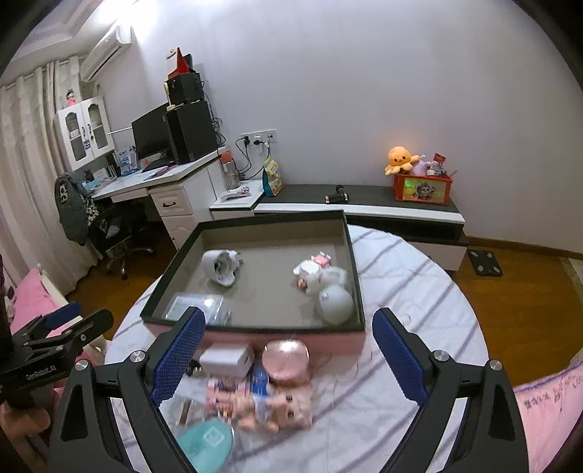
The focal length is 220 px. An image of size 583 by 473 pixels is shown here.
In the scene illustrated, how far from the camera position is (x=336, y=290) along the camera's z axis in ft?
0.803

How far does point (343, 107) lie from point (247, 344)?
127.9cm

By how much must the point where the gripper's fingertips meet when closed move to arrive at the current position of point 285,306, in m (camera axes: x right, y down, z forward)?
(-0.003, 0.040, 0.165)

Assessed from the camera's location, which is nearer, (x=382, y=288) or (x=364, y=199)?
(x=382, y=288)

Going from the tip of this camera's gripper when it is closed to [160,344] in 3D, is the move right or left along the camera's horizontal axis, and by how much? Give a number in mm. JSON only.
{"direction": "left", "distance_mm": 52}

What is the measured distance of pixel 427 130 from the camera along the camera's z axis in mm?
964

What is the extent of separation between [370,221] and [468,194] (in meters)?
0.792

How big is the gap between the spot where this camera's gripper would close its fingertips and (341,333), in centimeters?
9.9

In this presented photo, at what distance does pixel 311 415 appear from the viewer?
0.176 m

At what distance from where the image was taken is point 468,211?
1.135m

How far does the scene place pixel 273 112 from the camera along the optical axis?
1.186 metres

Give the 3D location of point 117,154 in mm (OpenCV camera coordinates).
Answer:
(-1771, -999, 1690)

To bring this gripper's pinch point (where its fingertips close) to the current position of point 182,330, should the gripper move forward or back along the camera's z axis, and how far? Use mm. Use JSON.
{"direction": "back", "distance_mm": 43}

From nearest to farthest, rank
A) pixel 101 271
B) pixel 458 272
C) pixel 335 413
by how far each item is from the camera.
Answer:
pixel 335 413, pixel 458 272, pixel 101 271

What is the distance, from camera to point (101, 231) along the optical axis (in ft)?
4.383

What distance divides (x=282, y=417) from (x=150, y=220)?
248.3cm

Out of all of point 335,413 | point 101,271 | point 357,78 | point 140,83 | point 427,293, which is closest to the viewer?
point 335,413

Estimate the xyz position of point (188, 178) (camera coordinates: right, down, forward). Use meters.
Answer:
(-0.543, -0.393, 1.107)

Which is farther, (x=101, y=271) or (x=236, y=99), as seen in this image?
(x=101, y=271)

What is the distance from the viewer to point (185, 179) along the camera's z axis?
1.097m

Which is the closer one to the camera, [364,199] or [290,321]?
[290,321]

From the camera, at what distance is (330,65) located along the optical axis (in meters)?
0.911

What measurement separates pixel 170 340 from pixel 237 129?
1.516 m

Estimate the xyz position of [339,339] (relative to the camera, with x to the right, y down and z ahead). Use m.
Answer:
(0.052, 0.089, 0.206)

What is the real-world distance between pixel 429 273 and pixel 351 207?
2.806 ft

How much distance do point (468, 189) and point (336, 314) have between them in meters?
1.462

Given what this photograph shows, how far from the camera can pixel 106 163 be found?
5.700 feet
